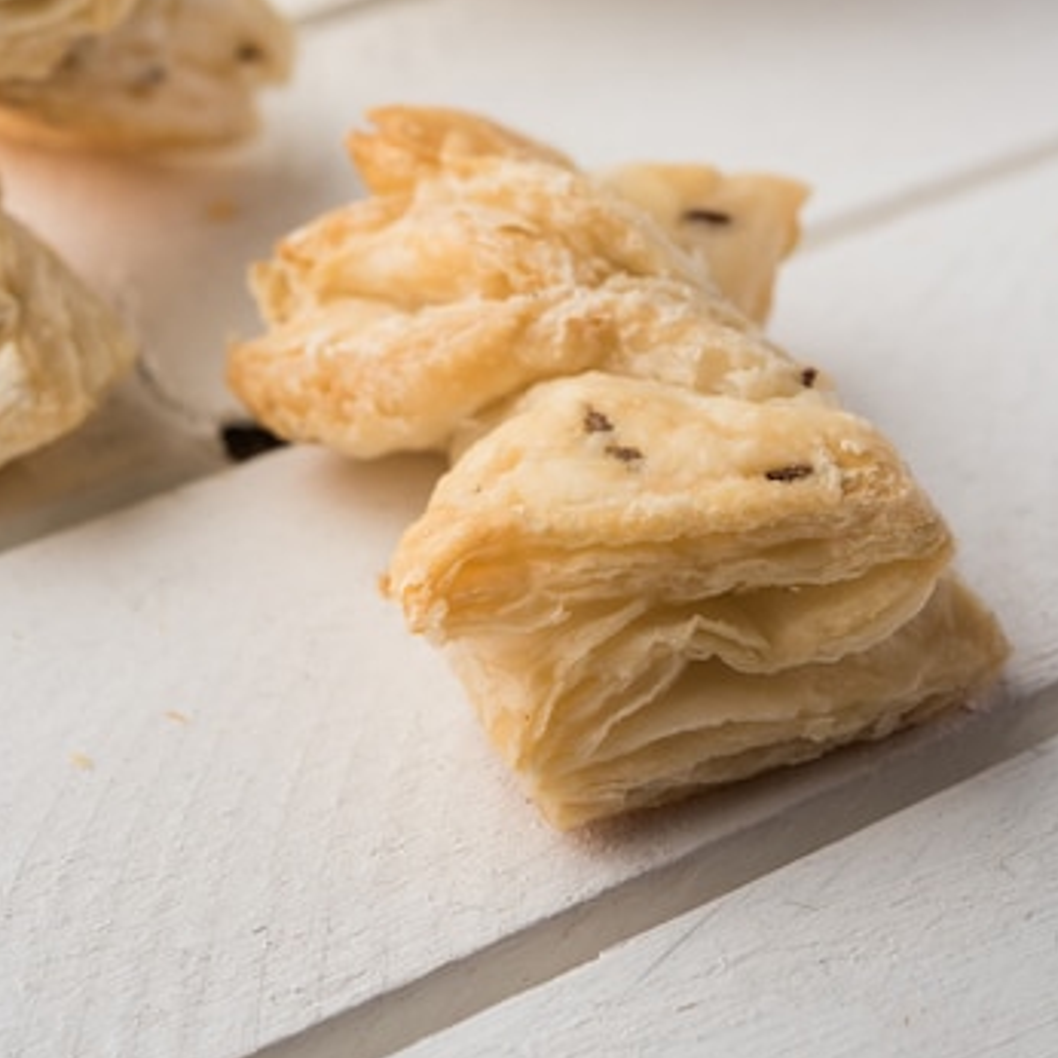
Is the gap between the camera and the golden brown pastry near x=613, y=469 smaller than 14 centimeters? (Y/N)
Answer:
N.
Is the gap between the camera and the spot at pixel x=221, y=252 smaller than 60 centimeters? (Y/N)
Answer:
Y.
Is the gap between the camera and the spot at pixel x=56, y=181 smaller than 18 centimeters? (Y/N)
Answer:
N.
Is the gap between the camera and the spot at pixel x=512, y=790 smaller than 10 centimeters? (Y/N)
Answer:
N.
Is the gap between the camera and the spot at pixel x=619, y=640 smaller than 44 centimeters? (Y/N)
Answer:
Y.
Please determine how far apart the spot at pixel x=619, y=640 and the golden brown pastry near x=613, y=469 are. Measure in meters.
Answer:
0.012 meters.
